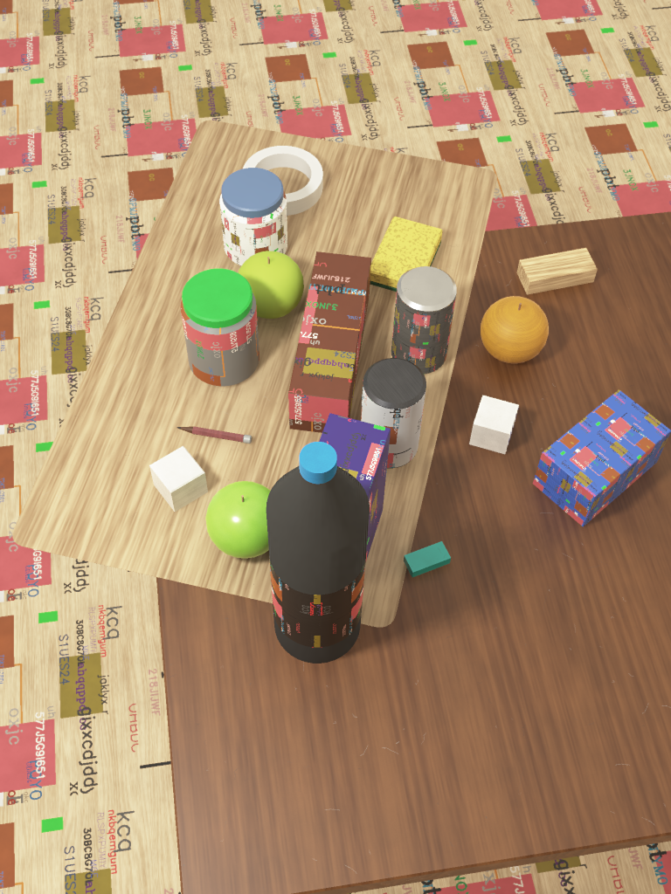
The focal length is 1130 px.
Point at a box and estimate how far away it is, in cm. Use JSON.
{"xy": [329, 340], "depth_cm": 127.0}
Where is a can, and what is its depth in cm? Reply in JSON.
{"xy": [395, 405], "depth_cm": 116.0}
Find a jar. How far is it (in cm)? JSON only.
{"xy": [252, 214], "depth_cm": 134.1}
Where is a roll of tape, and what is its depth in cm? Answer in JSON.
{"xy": [297, 162], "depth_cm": 151.0}
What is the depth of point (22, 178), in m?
2.48
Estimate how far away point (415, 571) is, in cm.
117.7
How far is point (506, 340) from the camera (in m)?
1.29
